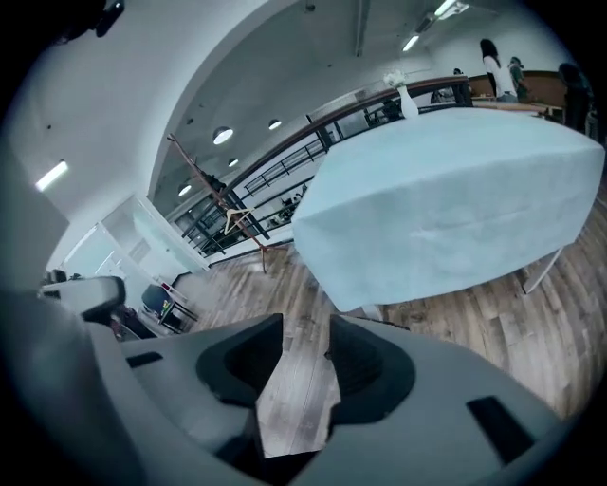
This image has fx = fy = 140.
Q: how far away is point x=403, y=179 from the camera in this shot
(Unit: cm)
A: ~17.3 centimeters.
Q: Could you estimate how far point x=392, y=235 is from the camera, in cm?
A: ~22.0 centimeters.
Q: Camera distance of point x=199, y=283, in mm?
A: ~2649 millimeters.
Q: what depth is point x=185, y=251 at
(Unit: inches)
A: ~101.8 inches.
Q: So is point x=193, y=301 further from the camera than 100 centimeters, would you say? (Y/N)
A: Y.
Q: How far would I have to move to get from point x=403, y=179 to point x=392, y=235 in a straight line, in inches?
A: ~3.6 inches.
